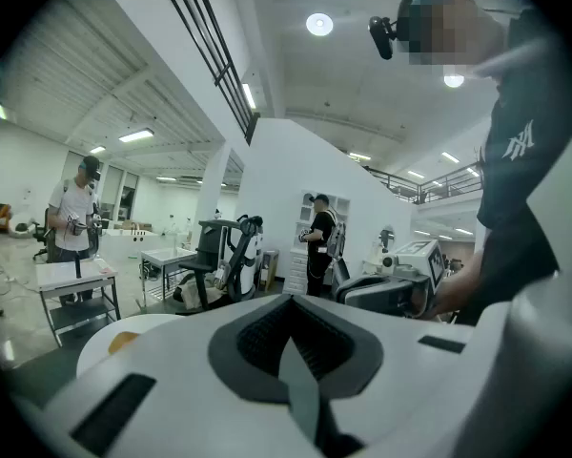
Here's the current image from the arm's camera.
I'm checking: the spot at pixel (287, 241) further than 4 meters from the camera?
no

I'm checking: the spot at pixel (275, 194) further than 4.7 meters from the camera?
no

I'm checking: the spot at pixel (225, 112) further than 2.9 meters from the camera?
no

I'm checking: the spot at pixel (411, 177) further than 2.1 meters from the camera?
yes

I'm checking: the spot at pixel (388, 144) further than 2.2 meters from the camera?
yes

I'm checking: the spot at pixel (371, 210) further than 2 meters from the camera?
yes

